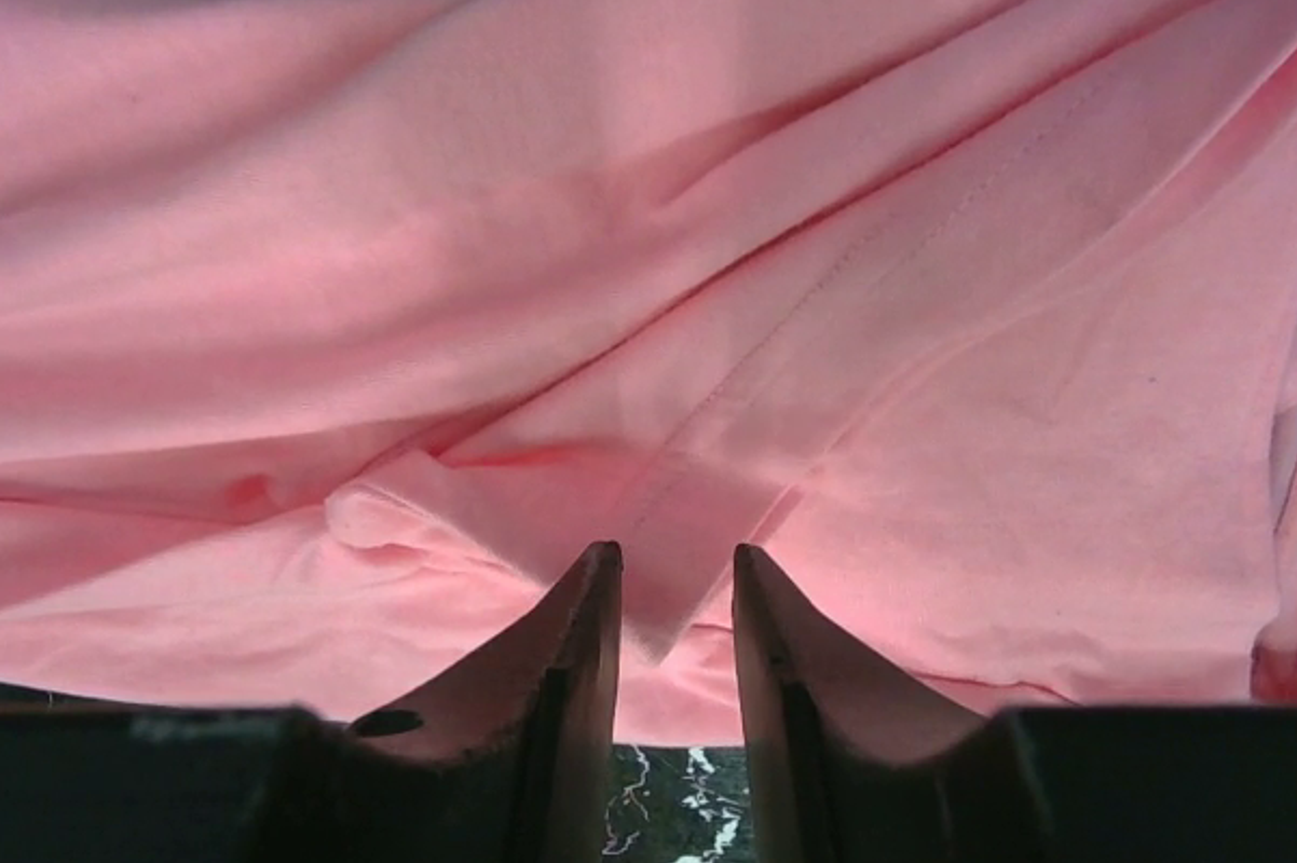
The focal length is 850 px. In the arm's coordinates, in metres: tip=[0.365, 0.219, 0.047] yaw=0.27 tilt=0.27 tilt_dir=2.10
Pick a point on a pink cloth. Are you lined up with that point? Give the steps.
Pink cloth: pixel (920, 262)
Spot straight below the gripper: (678, 510)
Gap right in the image ≈ 0.037 m
Gap up in the image ≈ 0.052 m
Image right, in the arm's axes = (cos(yaw), sin(yaw)) = (cos(0.27), sin(0.27)) = (0.964, 0.267)
Image up, in the arm's axes = (-sin(yaw), cos(yaw)) = (-0.267, 0.964)
Move = gap right * image right + gap up * image up = 0.037 * (0.964, 0.267) + 0.052 * (-0.267, 0.964) = (0.022, 0.060) m
Goal = tip + move = (0.365, 0.219) + (0.022, 0.060) = (0.387, 0.279) m
Distance to move = sqrt(0.022^2 + 0.060^2) = 0.064 m
Lined up (within 0.02 m)? 0.064 >= 0.02, so no
